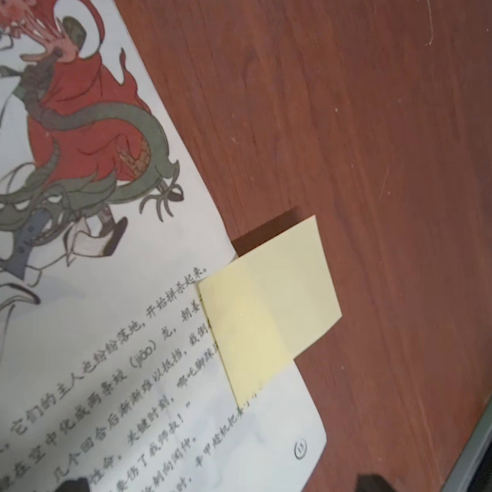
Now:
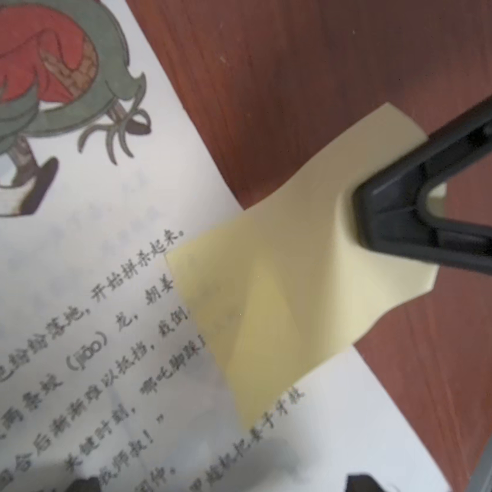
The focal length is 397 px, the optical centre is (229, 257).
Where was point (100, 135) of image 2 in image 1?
[152, 202]
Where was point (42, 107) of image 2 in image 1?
[118, 184]
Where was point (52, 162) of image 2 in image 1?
[124, 220]
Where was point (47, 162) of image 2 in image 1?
[120, 220]
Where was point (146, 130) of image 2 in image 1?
[181, 198]
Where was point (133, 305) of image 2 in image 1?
[173, 321]
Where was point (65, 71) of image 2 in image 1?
[131, 160]
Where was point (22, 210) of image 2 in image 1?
[104, 252]
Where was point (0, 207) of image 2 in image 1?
[92, 250]
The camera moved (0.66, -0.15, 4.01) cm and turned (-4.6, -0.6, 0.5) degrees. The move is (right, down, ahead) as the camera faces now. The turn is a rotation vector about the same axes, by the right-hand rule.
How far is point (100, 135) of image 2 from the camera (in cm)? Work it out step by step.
Same point in image 1: (152, 202)
Lens distortion: small, but non-square pixels can throw off triangulation
Estimated depth ≈ 9.9 cm
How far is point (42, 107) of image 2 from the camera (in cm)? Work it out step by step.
Same point in image 1: (118, 184)
Lens distortion: small, but non-square pixels can throw off triangulation
Estimated depth ≈ 9.1 cm
